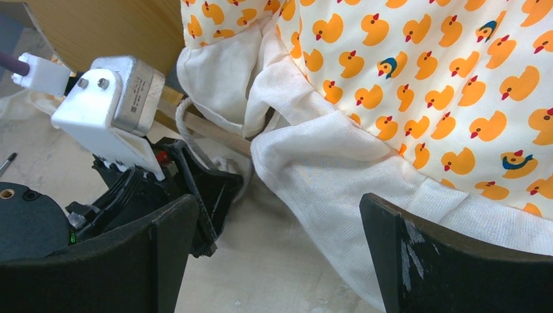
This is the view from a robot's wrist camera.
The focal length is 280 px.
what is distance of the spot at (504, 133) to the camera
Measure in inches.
5.6 in
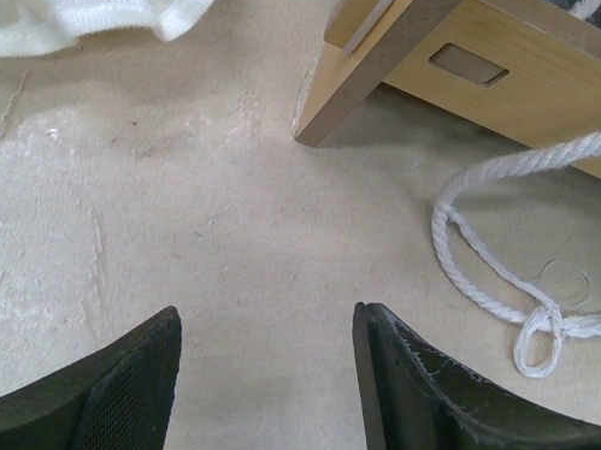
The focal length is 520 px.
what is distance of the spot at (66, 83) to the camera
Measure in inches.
7.6 in
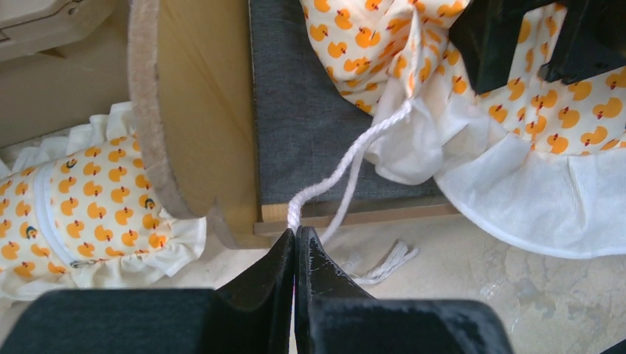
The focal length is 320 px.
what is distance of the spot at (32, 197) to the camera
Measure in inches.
11.5 in
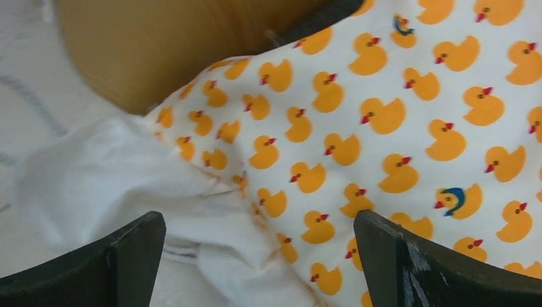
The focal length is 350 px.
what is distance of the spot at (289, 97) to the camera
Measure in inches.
6.0 in
